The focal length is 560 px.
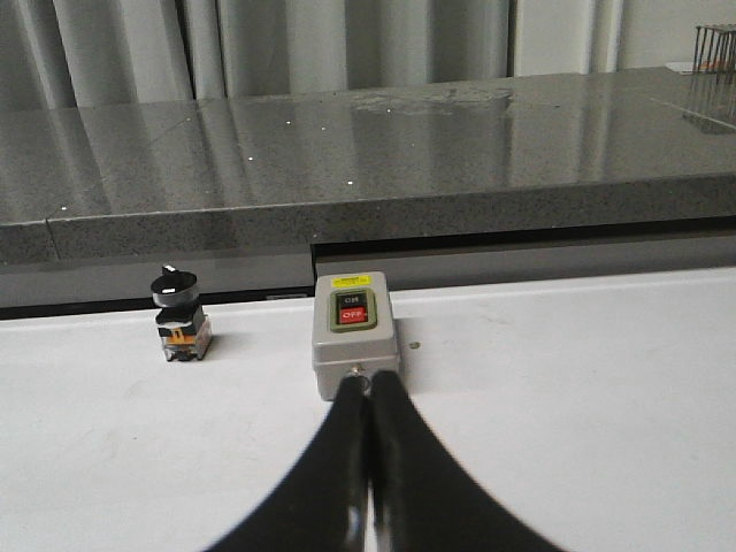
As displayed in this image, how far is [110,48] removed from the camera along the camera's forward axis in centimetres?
103.6

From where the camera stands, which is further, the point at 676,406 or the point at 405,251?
the point at 405,251

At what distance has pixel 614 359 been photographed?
422 mm

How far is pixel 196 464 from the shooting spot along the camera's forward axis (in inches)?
14.04

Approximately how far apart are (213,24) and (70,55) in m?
0.260

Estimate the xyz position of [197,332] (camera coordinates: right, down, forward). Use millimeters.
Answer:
(-132, 55, 448)

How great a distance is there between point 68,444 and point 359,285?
22.8 cm

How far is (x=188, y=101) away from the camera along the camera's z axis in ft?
3.371

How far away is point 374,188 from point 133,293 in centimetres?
24.7

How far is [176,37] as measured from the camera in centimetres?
100.3

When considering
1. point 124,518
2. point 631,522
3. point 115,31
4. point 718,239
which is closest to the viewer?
point 631,522

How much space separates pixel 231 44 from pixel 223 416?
799 millimetres

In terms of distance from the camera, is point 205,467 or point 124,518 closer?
point 124,518

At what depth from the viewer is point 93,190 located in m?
0.570

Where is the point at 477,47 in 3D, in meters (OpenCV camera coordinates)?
(0.209, -0.395, 1.046)

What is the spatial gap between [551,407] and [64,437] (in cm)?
32.8

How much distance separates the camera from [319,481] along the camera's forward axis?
0.075 meters

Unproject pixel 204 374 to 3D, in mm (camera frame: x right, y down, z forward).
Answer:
(-124, 86, 440)

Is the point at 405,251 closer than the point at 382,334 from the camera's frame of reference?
No

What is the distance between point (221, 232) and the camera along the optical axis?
50.4cm

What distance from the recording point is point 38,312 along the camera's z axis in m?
0.542

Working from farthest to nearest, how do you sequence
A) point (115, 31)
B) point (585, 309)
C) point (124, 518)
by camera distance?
point (115, 31) > point (585, 309) > point (124, 518)

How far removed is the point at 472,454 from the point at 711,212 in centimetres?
32.8
